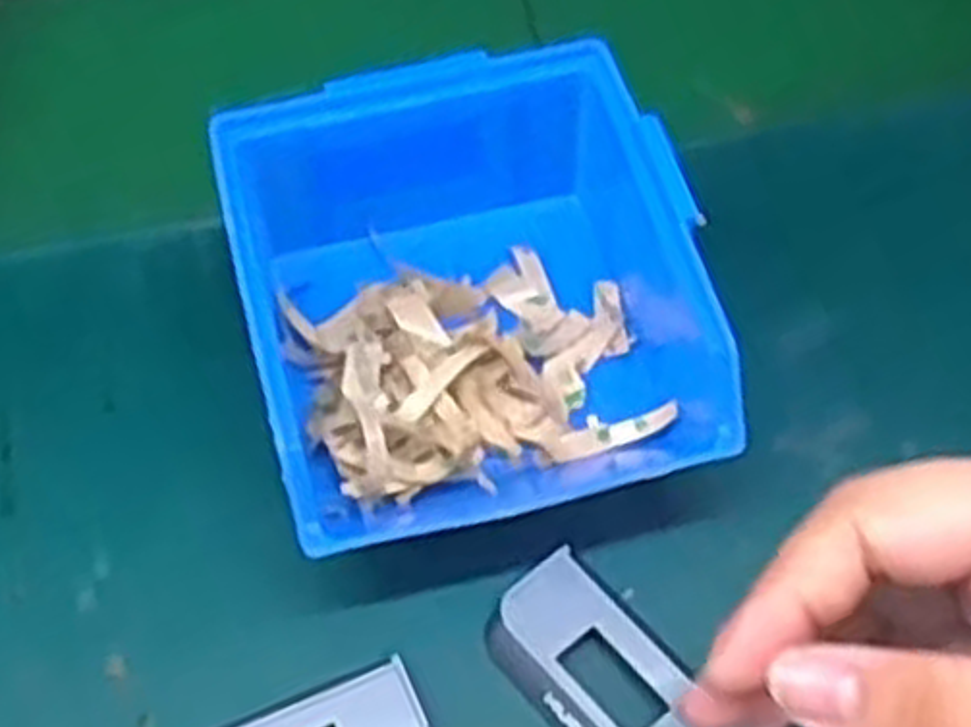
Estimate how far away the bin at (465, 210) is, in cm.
40.6
